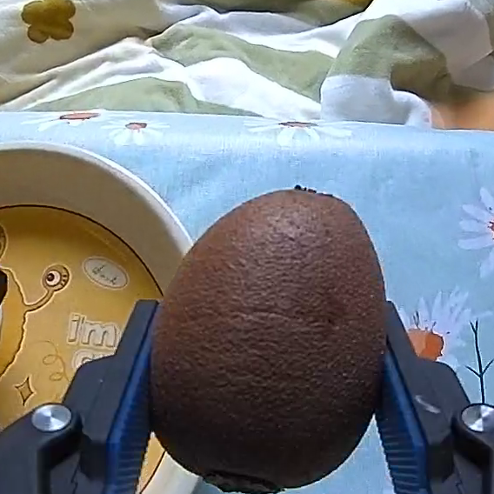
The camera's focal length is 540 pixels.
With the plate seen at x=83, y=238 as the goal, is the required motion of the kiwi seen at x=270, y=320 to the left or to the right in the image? left
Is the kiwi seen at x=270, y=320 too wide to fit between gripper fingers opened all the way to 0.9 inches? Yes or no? yes
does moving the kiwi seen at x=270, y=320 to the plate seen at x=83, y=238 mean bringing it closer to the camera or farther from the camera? farther
